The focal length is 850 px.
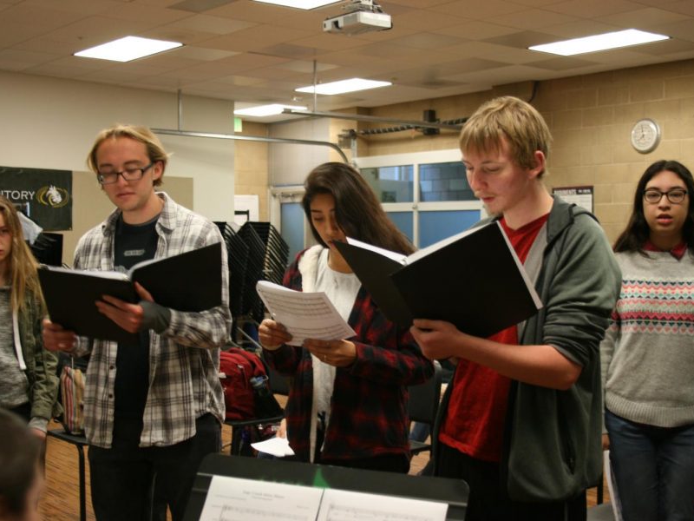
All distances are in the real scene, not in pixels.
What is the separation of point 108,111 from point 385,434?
7.99 m

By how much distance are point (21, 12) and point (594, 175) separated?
548 cm

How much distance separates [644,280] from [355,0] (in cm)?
299

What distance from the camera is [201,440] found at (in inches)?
88.7

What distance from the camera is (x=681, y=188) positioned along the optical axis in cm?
274

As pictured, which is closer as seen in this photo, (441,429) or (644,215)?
(441,429)

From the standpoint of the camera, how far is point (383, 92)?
989cm

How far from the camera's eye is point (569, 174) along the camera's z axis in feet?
28.8

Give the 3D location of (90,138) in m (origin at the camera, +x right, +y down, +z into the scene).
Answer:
(-2.75, -1.31, 9.18)

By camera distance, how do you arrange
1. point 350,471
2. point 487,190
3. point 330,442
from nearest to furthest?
point 350,471 < point 487,190 < point 330,442

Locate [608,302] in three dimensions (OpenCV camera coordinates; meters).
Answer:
(0.49, 0.08, 1.59)

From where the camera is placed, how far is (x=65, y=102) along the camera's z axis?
901 centimetres

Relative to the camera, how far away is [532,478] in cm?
159

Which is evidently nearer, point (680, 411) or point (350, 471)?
point (350, 471)

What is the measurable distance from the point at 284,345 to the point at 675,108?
21.8ft

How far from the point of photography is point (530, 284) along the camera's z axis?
1.45 m

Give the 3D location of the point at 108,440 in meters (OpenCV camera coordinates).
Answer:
(-0.61, 0.46, 2.19)

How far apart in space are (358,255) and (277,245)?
6441 millimetres

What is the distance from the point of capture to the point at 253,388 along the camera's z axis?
403cm

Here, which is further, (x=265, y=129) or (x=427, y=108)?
(x=265, y=129)

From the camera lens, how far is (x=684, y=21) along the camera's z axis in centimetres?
630

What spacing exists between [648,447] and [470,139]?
4.93 ft

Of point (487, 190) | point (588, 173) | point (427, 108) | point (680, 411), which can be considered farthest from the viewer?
point (427, 108)
